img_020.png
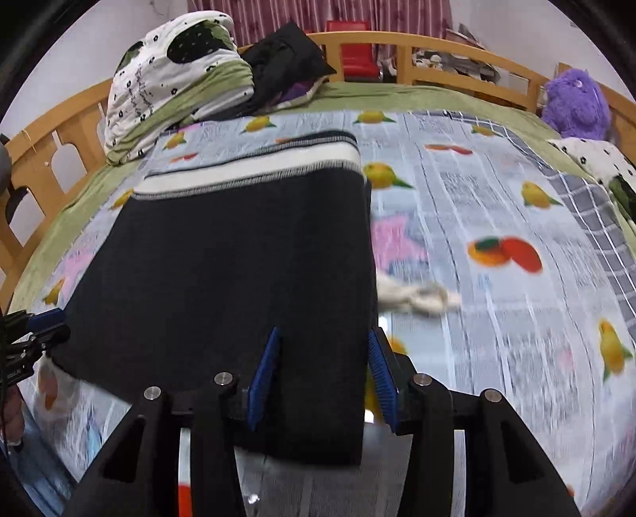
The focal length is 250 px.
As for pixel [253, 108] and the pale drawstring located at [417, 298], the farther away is pixel [253, 108].
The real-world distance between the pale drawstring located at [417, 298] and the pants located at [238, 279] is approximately 124mm.
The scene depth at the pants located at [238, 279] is 150mm.
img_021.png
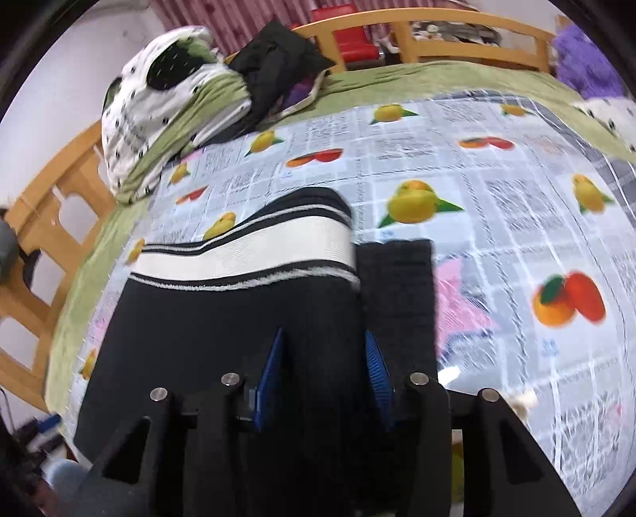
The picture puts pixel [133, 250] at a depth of 393mm.
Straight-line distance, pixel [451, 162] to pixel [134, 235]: 607mm.
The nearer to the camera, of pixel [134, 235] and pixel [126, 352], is pixel [126, 352].
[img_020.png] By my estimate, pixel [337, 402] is 102mm from the camera.
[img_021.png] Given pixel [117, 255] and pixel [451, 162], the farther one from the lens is pixel [117, 255].
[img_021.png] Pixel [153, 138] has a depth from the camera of 489mm.
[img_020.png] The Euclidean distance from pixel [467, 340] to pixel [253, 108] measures 682mm.
